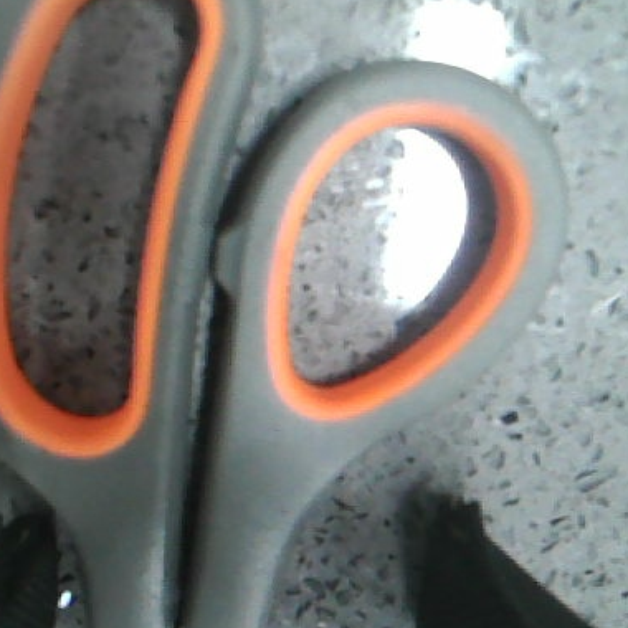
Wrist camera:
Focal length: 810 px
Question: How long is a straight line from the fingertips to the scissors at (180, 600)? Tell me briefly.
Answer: Right now, the scissors at (180, 600) is 0.4in from the gripper tips.

